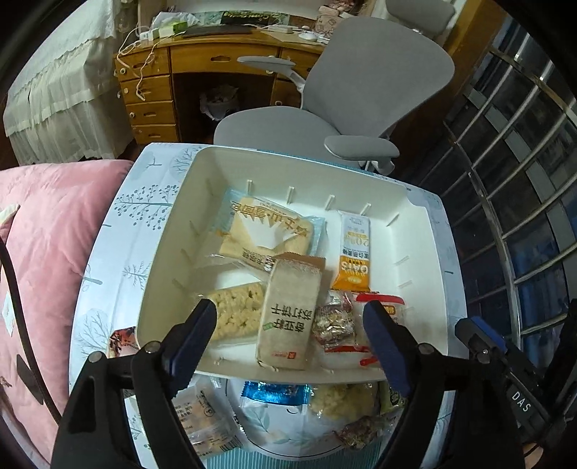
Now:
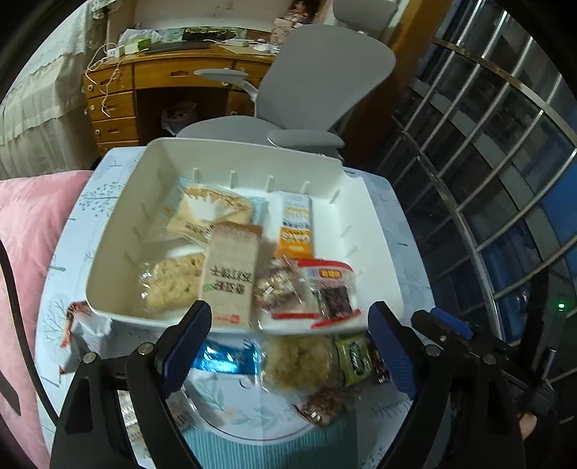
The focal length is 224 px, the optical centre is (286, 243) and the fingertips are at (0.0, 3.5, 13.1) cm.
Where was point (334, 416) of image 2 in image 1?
[367, 442]
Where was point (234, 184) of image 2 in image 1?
[291, 199]
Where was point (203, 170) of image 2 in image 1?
[257, 182]
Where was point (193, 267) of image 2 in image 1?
[250, 300]
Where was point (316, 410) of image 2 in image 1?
[353, 437]
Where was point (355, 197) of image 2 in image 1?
[417, 226]
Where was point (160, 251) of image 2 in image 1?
[210, 275]
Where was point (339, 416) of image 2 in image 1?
[371, 441]
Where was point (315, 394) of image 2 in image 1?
[354, 422]
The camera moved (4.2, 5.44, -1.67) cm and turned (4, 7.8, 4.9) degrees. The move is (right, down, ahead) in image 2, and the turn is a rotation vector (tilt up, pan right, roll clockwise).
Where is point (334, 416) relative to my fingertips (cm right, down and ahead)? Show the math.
Match in image 1: (367, 442)
Lens distortion: too large to triangulate
Depth by eye ≈ 19.2 cm
Right of the camera ≈ 5.4 cm
Down from the camera ≈ 19.5 cm
From the fingertips = (right, down, depth) - fingertips = (5.4, 19.5, 19.2) - (0.0, 3.5, 13.1) = (5.4, 16.0, 6.1) cm
If I closed now, would that point be between the fingertips? no
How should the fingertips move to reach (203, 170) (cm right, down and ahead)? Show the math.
Match in image 1: (257, 182)
Lens distortion: too large to triangulate
Depth by eye ≈ 30.6 cm
Right of the camera ≈ -12.5 cm
Down from the camera ≈ -11.0 cm
From the fingertips = (right, down, depth) - fingertips = (-12.5, -11.0, 30.6) - (0.0, 3.5, 13.1) = (-12.5, -14.5, 17.5) cm
If I closed now, would that point be between the fingertips? no
